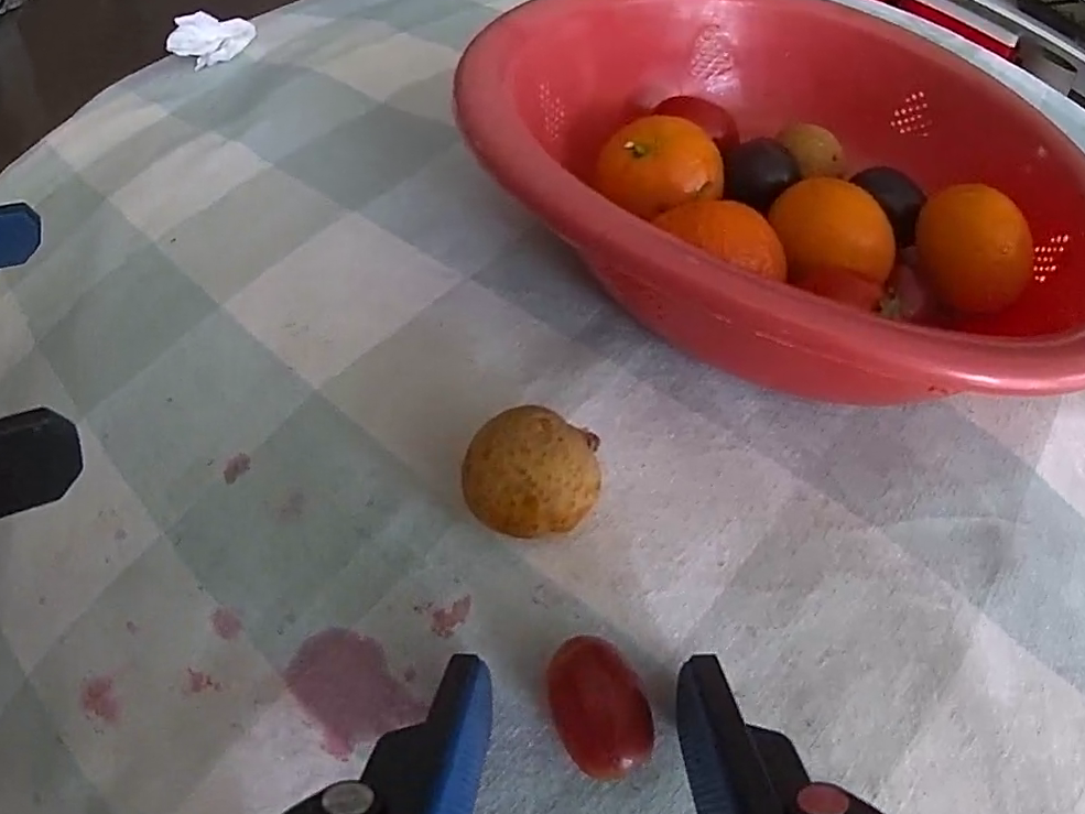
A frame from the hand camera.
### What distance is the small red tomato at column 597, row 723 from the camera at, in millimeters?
About 114 mm from the camera.

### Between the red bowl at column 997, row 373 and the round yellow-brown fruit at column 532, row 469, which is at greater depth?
I think the round yellow-brown fruit.

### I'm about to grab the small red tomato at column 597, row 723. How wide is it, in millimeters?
Around 18 mm, I'd say.

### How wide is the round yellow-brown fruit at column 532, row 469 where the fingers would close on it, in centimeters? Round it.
About 3 cm across.

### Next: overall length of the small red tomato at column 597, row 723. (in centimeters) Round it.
I'd say 3 cm.

